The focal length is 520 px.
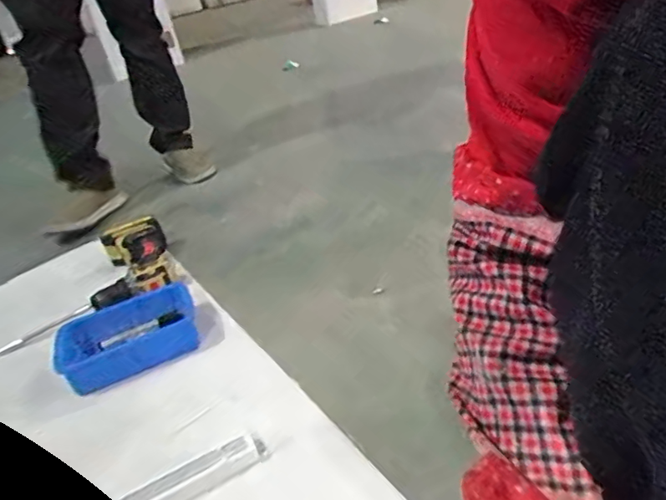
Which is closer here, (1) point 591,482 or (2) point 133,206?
(1) point 591,482

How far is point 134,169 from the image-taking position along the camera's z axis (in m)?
1.28

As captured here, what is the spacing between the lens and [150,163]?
4.442ft

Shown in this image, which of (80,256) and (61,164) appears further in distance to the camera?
(61,164)

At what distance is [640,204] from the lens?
9.55 inches

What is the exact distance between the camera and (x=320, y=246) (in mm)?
1024

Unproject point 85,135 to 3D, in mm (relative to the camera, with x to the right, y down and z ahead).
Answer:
(-572, -267, 1235)

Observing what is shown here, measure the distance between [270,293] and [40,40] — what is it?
0.81 m

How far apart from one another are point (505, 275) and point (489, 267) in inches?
0.42

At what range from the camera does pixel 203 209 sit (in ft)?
4.00

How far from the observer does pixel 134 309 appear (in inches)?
31.58

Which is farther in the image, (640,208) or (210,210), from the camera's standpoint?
(210,210)

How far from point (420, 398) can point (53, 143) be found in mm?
960

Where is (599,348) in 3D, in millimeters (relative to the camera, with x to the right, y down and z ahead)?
(140, 52, 267)

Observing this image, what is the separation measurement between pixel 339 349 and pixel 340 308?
122 mm

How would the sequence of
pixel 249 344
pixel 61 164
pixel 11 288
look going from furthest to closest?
pixel 61 164 > pixel 11 288 > pixel 249 344

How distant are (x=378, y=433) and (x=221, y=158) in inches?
39.12

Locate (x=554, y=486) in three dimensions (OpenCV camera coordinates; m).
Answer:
(0.113, 0.121, 0.260)

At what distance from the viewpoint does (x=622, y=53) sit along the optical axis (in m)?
0.21

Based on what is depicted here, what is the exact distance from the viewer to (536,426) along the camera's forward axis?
10.44 inches

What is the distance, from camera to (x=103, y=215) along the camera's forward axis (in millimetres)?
1157

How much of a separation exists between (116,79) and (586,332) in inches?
106.30

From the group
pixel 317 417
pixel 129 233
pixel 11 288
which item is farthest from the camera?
pixel 129 233
